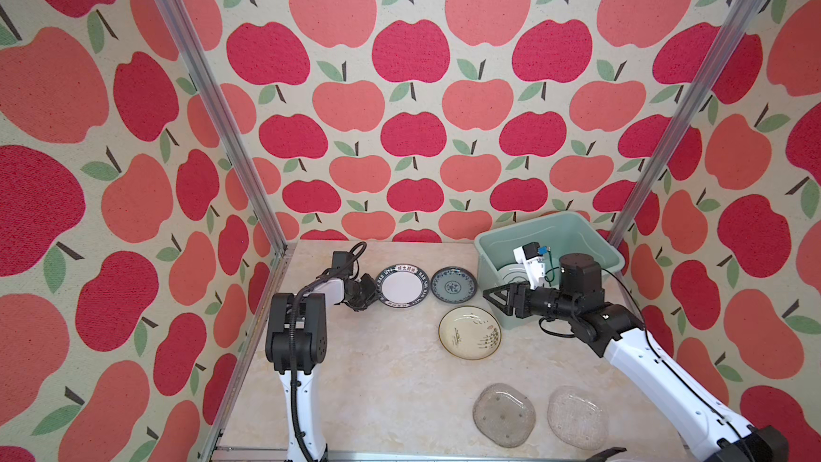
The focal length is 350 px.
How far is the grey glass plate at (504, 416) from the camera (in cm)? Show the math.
Opposite edges: (483, 436), (524, 395)
Real span ≈ 14.7 cm
Apparent span = sqrt((524 - 483)^2 + (436 - 395)^2) = 58 px
Depth = focal length * real span / apparent span = 350 * 14.7 / 58 = 88.7 cm
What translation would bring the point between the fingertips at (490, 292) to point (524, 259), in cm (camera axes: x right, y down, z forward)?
5.6, -7.0, -7.0
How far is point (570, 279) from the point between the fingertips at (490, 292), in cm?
19.2
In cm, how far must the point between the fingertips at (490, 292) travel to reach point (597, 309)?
22.2
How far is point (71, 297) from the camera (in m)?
0.53
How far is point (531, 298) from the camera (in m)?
0.67
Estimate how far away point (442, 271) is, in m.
1.14
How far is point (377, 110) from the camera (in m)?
0.92
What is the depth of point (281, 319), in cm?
61.2
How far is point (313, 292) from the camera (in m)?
0.66
